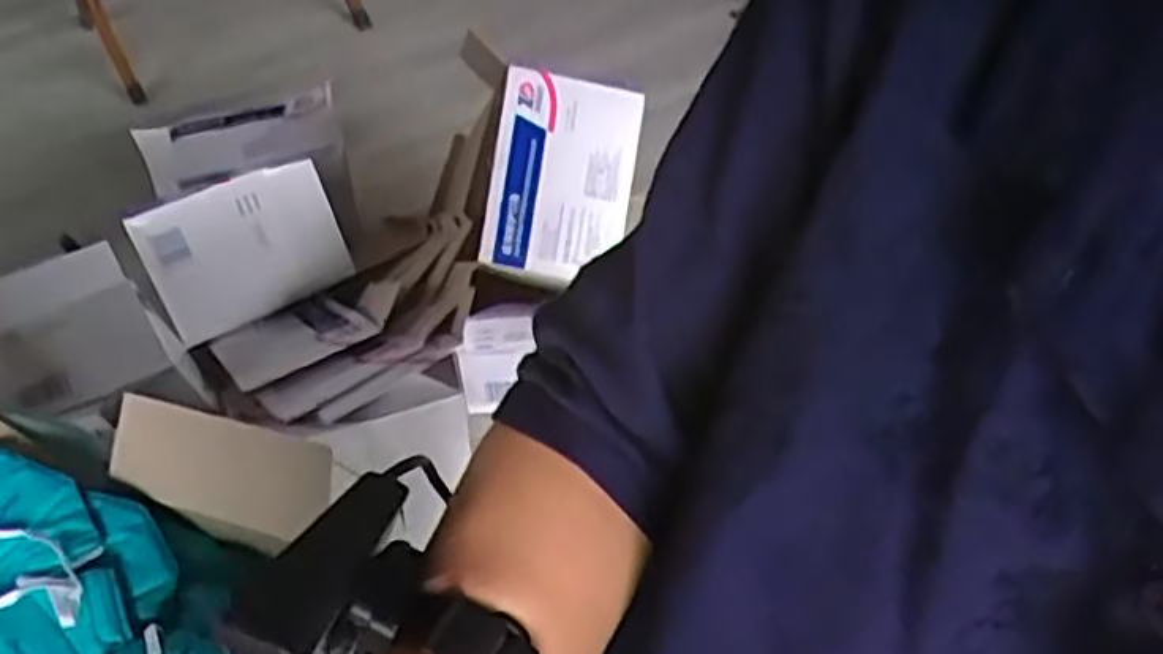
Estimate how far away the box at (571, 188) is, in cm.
133.5
